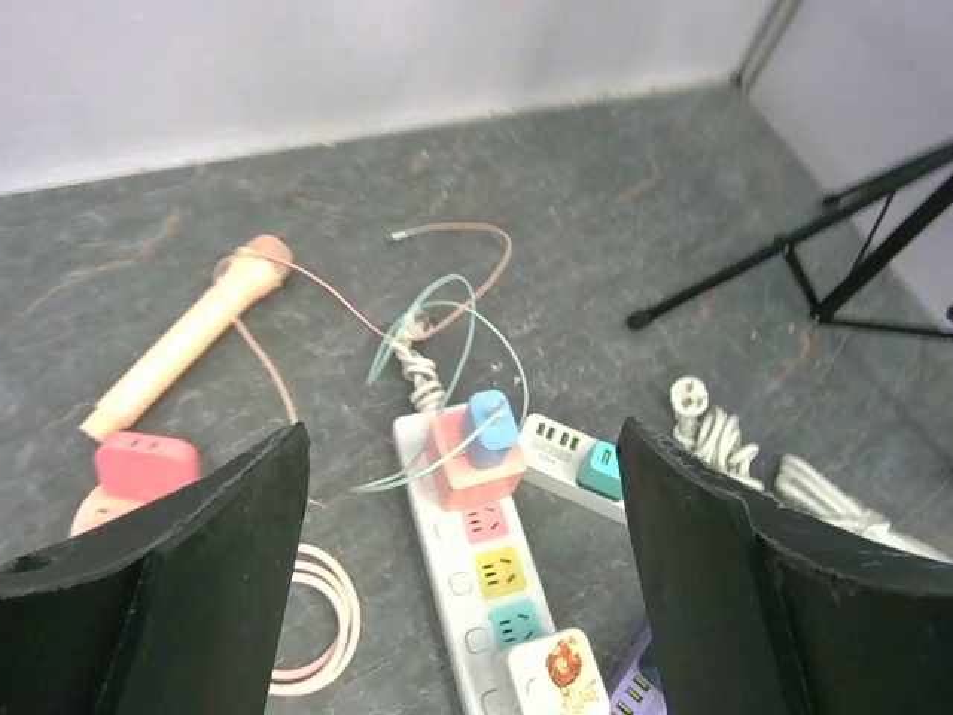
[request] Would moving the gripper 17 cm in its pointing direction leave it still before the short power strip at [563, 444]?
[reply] Yes
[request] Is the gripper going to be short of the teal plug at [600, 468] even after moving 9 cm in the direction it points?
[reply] Yes
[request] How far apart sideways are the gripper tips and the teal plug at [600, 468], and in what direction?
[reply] Right by 9.9 cm
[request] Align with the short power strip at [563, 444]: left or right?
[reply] Right
